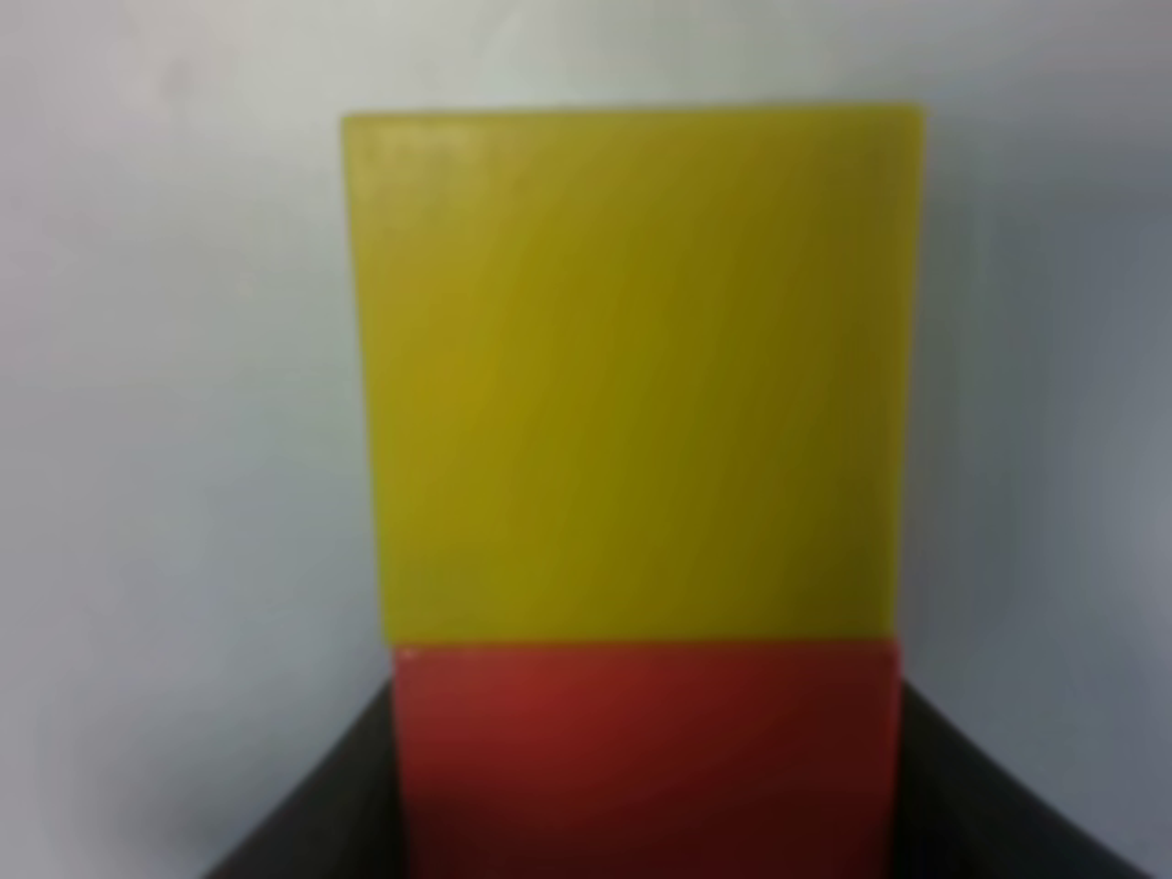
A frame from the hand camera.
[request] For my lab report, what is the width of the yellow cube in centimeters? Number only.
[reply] 4.7
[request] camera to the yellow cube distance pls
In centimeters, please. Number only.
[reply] 9.6
